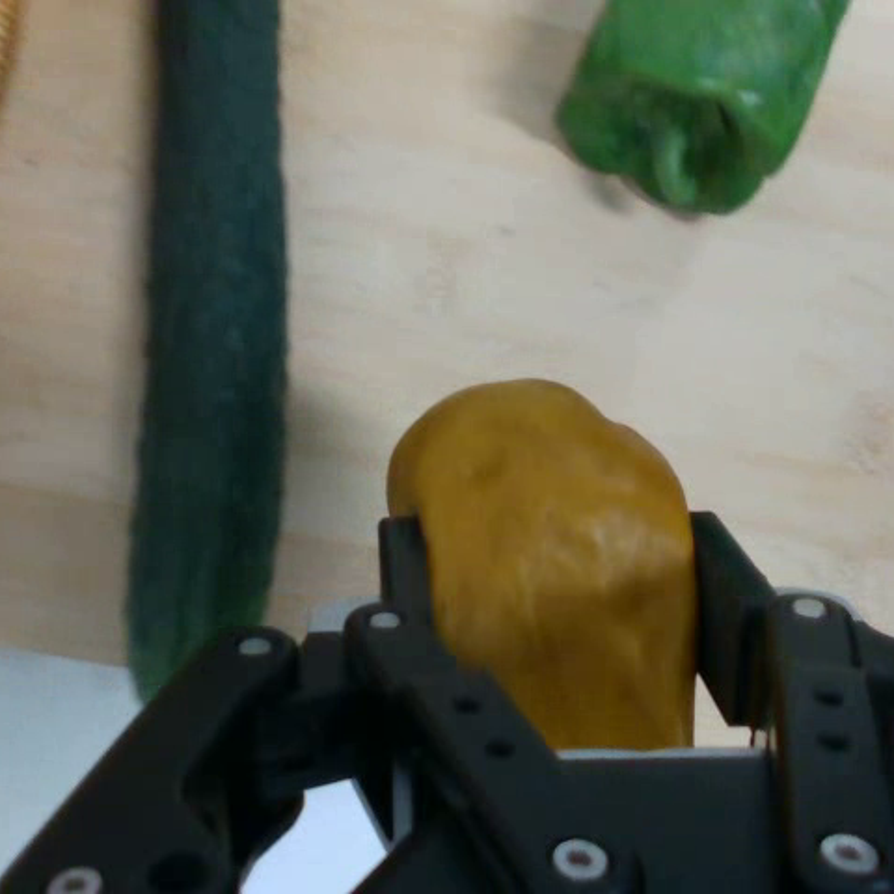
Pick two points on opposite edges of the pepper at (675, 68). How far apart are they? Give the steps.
Physical size ≈ 5.9 cm
Endpoints: (592, 33), (804, 124)
Apparent size = √((804 - 592)² + (124 - 33)²) = 231 px
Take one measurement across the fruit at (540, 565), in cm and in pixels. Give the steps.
Physical size ≈ 4.0 cm
Endpoints: (429, 565), (693, 565)
Apparent size = 693 - 429 = 264 px
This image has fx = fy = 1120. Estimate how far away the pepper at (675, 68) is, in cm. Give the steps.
Depth = focal length × physical size / apparent size = 1120 × 5.9 / 231 = 28.6 cm
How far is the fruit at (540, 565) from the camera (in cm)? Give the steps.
Depth = focal length × physical size / apparent size = 1120 × 4.0 / 264 = 17.0 cm
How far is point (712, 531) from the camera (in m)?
0.18
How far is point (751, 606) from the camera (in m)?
0.15
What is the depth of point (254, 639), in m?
0.14
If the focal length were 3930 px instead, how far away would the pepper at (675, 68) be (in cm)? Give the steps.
Depth = focal length × physical size / apparent size = 3930 × 5.9 / 231 = 100.4 cm
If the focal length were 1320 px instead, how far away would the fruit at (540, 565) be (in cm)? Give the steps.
Depth = focal length × physical size / apparent size = 1320 × 4.0 / 264 = 20.0 cm
